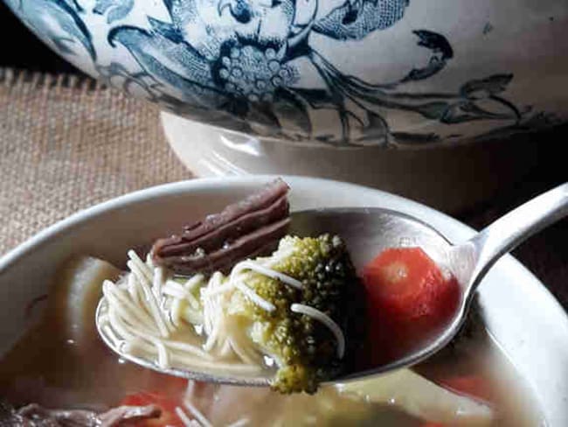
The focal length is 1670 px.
**At what distance from the camera does the metal spoon near (x=390, y=235) appear?
A. 16.5 cm
B. 7.8 cm
C. 72.6 cm
D. 34.6 cm**
D

**Edge to edge, how wide is the carrot piece near (x=406, y=300)?**
1.8 cm

**What would you say the width of the broccoli floret near (x=296, y=329) is?
A. 5.1 cm
B. 2.5 cm**
B

**distance from camera to the broccoli floret near (x=296, y=329)?
A. 31.9 cm
B. 21.9 cm**
A

